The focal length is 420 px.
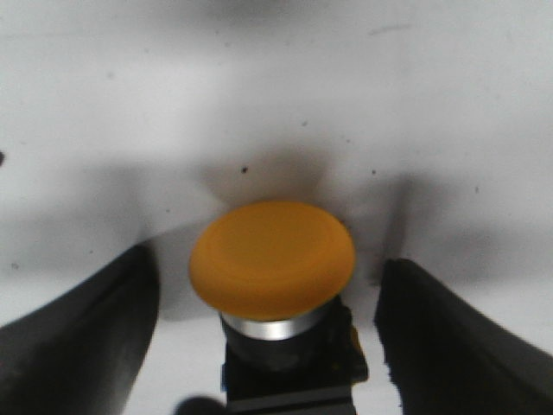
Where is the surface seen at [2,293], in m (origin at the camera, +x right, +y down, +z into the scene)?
(-0.072, 0.028, 0.112)

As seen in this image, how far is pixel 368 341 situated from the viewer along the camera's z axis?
0.421ft

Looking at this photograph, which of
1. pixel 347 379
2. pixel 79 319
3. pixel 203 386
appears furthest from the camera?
pixel 203 386

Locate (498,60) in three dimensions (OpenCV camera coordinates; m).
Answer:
(0.051, -0.030, 0.099)

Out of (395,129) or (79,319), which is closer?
(79,319)

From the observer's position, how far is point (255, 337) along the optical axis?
9.1 centimetres

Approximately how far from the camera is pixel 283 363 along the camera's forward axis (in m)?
0.095

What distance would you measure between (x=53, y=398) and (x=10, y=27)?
0.238 ft

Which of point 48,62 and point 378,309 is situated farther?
point 378,309

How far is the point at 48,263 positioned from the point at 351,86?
88mm

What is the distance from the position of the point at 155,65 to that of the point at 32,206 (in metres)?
0.046

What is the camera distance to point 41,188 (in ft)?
0.335

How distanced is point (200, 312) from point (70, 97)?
6.5 cm

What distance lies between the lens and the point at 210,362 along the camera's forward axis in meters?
0.126

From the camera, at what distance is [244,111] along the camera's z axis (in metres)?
0.099

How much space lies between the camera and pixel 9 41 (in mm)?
89

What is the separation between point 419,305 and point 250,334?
3.6 centimetres

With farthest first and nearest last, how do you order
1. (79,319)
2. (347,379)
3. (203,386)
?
(203,386), (347,379), (79,319)

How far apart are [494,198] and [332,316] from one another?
0.054 m

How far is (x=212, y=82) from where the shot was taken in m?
0.096

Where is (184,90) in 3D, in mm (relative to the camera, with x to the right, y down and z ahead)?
(-21, -22, 96)

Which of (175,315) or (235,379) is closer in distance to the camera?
(235,379)

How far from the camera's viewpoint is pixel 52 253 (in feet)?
0.357
